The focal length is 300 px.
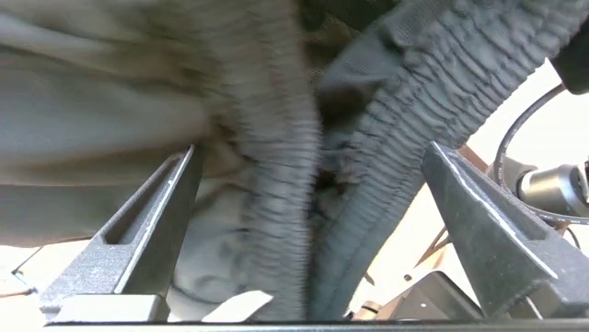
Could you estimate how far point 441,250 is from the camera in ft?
1.370

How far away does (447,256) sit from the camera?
1.331 ft

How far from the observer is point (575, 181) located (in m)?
0.383

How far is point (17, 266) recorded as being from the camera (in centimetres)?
92.6

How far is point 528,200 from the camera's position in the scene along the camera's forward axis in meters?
0.427

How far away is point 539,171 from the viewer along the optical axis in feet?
1.403

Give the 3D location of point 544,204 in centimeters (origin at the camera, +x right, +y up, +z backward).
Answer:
(35.5, -5.3, -41.0)

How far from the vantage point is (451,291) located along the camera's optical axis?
40.2 cm

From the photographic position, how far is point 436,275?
40.8 centimetres

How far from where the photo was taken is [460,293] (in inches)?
15.62
